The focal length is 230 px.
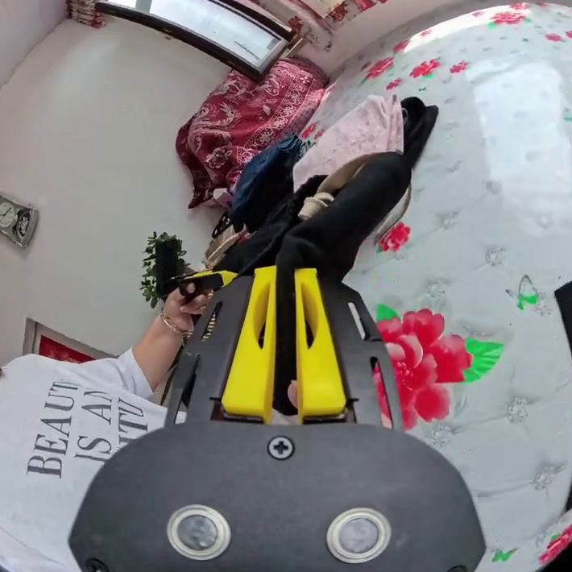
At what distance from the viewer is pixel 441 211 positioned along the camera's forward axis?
41.1cm

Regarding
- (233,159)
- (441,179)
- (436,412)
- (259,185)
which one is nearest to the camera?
(436,412)

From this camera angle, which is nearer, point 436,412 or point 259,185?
point 436,412

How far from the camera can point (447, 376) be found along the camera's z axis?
0.301 meters

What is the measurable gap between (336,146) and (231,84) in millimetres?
1348

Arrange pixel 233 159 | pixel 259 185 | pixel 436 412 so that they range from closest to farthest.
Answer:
pixel 436 412, pixel 259 185, pixel 233 159

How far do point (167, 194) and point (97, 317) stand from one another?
1132 mm

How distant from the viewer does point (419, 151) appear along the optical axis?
1.589 feet

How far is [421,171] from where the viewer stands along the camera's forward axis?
0.480 metres

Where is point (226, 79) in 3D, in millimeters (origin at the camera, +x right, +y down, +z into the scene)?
(-418, -1500, 1191)

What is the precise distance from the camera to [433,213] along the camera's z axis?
1.395ft

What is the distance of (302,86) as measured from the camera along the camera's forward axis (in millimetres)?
1253

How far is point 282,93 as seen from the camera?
1.230m

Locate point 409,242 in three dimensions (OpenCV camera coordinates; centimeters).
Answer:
(27.5, -9.2, 45.6)

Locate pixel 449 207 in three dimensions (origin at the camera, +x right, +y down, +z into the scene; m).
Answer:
(0.354, -0.162, 0.395)

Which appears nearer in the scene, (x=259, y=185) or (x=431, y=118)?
(x=431, y=118)

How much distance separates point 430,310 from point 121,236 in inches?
73.26

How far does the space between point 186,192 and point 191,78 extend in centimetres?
105.2

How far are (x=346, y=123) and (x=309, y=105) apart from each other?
1.117 meters

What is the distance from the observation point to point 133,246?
4.783 ft

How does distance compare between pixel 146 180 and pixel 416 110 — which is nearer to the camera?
pixel 416 110

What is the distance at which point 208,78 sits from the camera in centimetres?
136.2

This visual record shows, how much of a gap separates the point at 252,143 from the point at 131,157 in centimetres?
96.9
